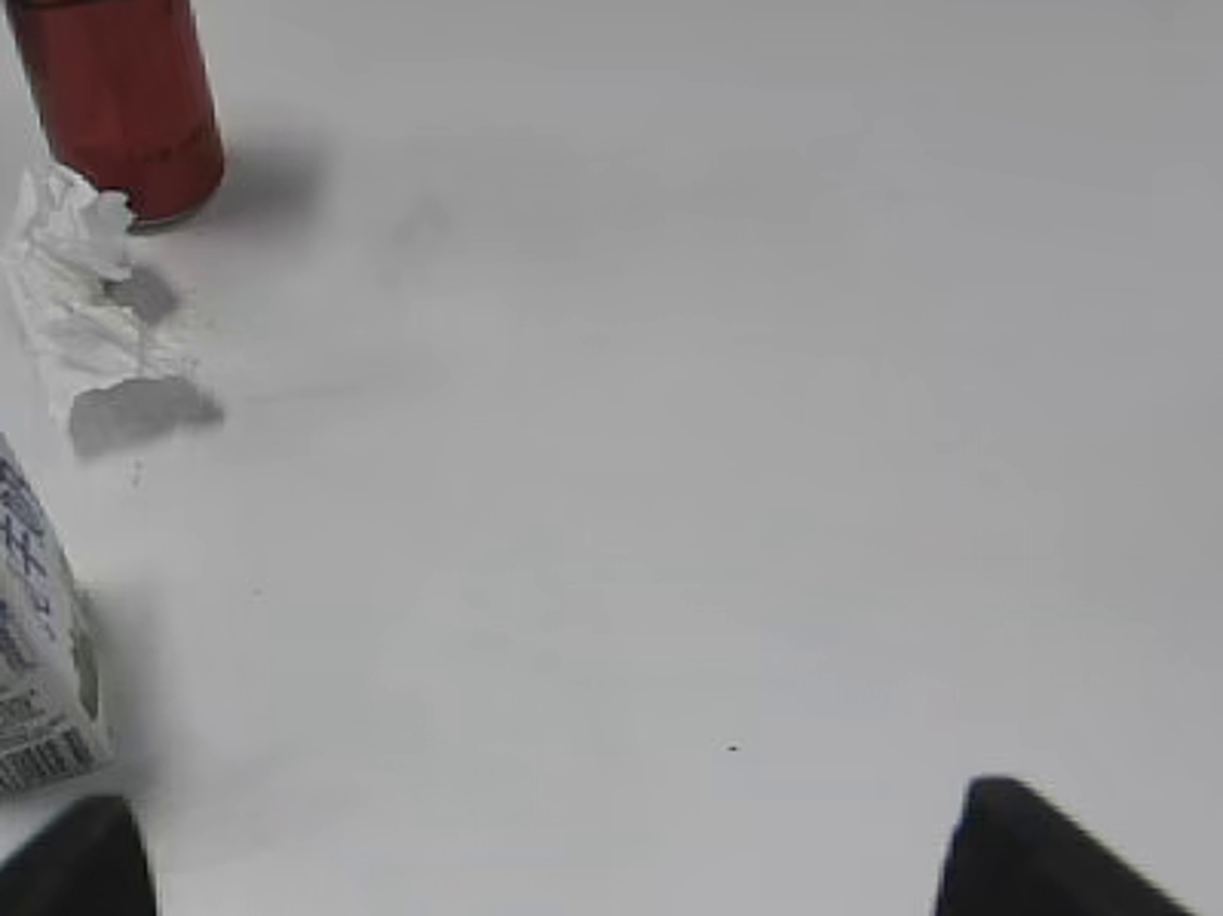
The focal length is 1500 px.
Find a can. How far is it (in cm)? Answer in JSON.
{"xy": [108, 56], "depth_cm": 46.0}
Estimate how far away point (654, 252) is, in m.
0.492
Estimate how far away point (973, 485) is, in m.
0.427
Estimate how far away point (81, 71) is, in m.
0.462
